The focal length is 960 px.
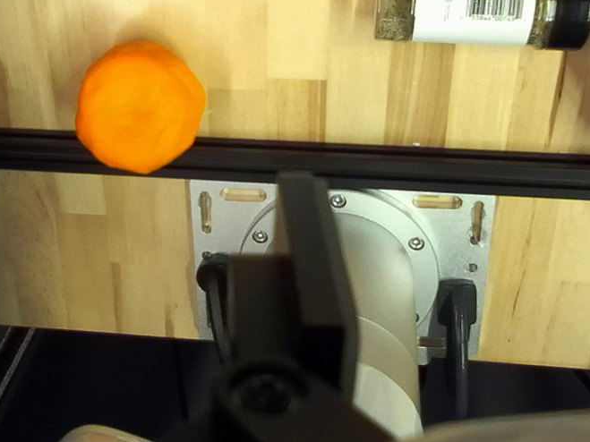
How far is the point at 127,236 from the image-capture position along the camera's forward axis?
2.045ft

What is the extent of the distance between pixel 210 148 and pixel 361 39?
111mm

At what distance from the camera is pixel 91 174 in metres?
0.601

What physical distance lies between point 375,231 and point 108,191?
0.174m

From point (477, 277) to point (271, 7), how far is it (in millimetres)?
216

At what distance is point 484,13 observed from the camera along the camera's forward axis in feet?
1.589

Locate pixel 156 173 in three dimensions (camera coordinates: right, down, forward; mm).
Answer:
(-86, -30, 580)

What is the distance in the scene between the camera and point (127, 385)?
1.047 meters

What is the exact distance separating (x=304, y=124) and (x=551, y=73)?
0.142m

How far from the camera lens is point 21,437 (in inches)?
38.54

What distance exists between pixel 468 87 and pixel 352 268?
0.129 metres

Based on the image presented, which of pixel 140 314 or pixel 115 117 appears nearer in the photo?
pixel 115 117

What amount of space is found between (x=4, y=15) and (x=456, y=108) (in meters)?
0.272

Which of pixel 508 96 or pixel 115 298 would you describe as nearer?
pixel 508 96

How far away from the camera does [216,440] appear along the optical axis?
10.2 cm

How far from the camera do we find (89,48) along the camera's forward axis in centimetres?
55.9

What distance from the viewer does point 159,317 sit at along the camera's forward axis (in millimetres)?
655

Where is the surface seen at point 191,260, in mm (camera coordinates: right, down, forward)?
(-70, 26, 629)

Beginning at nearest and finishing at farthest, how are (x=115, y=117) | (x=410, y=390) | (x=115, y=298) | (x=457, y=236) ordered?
(x=410, y=390) → (x=115, y=117) → (x=457, y=236) → (x=115, y=298)

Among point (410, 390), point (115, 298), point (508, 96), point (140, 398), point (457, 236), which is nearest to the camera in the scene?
point (410, 390)

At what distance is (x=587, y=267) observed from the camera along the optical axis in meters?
0.609

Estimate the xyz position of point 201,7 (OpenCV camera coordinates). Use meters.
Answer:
(-0.054, -0.122, 0.541)

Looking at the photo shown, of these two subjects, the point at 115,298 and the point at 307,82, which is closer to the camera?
the point at 307,82
